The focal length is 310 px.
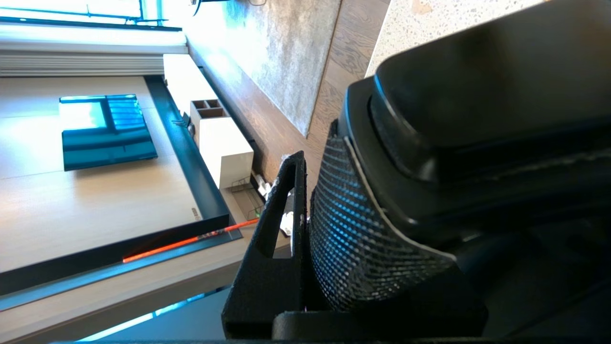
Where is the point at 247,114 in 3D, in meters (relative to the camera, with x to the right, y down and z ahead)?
(-0.553, -0.594, 2.993)

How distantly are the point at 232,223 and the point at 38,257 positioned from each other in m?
1.316

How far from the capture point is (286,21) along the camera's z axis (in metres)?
2.131

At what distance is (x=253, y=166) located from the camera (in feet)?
10.156

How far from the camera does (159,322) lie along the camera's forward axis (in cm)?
234.6

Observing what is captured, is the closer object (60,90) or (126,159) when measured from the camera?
(126,159)

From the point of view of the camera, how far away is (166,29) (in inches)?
161.65

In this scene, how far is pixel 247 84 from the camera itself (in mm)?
2854

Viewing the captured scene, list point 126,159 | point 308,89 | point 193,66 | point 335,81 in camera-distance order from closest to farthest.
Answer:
point 335,81 < point 308,89 < point 126,159 < point 193,66

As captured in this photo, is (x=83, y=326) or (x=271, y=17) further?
(x=271, y=17)

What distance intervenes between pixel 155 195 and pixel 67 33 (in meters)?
2.397

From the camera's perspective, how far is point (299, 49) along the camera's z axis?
2069 mm

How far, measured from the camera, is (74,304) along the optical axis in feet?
6.151

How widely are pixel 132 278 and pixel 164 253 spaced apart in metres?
0.278

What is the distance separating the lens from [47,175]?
250.8 cm

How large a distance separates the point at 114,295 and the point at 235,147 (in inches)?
56.13

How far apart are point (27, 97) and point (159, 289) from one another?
2613mm

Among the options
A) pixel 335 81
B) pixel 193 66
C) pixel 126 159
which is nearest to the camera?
pixel 335 81

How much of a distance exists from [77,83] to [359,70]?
3479mm

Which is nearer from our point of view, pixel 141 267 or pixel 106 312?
pixel 106 312

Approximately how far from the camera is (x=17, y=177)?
2.413 m

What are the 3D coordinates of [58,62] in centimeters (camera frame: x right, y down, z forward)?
(-276.2, -126.7, 344.3)

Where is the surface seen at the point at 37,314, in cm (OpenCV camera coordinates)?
(-156.1, 81.1, 179.2)
